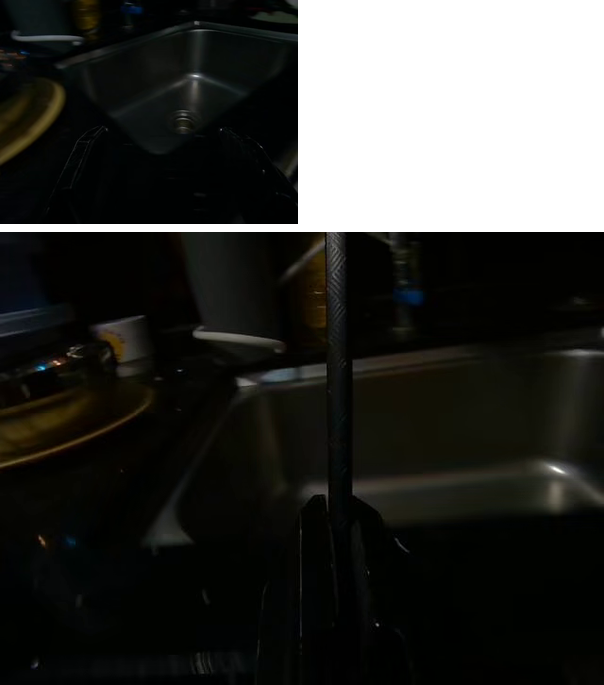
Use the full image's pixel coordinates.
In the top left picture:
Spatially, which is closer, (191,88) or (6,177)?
(6,177)

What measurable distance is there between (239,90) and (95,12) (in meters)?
0.516

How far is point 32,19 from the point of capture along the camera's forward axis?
39.6 centimetres

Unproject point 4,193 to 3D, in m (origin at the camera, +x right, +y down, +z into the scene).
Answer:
(-0.109, 0.064, 0.141)

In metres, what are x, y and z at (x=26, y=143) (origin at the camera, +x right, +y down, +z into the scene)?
(-0.118, 0.033, 0.178)

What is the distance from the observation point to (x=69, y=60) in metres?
0.471

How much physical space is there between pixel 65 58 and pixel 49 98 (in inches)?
10.90

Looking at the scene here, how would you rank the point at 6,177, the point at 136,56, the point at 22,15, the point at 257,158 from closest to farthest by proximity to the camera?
1. the point at 257,158
2. the point at 6,177
3. the point at 22,15
4. the point at 136,56

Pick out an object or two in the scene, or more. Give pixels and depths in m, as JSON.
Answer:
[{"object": "drain", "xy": [184, 121], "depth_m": 0.597}]

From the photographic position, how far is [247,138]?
0.294 ft

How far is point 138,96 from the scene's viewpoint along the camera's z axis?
638 mm

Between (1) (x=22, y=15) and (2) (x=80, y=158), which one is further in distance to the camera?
(1) (x=22, y=15)

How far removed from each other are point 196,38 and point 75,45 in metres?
0.412

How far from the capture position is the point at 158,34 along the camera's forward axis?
608 mm

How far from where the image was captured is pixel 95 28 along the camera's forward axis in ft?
1.794

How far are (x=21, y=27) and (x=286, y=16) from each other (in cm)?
71.2

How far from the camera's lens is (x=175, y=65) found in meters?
0.683

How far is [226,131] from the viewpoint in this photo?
10.4 centimetres
